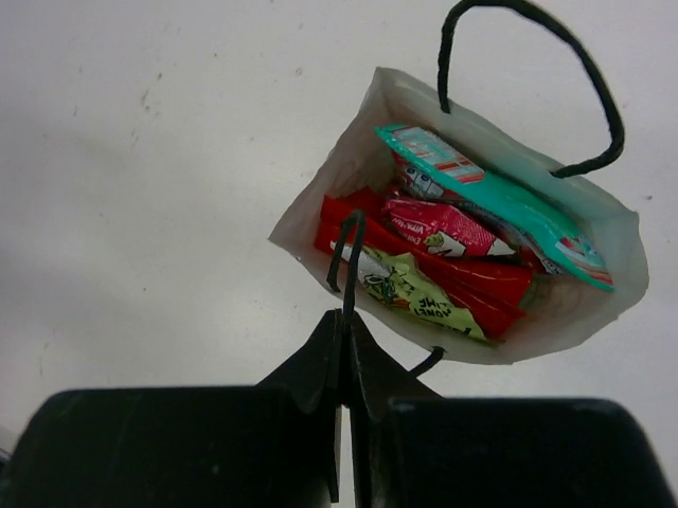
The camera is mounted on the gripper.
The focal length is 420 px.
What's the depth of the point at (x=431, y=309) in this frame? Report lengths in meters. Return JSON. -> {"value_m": 0.224}
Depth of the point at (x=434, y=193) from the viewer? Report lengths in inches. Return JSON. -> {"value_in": 9.0}
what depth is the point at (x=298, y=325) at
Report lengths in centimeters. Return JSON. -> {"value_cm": 42.8}
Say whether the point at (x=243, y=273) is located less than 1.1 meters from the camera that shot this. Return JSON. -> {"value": true}
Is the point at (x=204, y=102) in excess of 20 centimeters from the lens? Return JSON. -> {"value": true}
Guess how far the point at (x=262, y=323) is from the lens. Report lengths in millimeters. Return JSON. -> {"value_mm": 437}
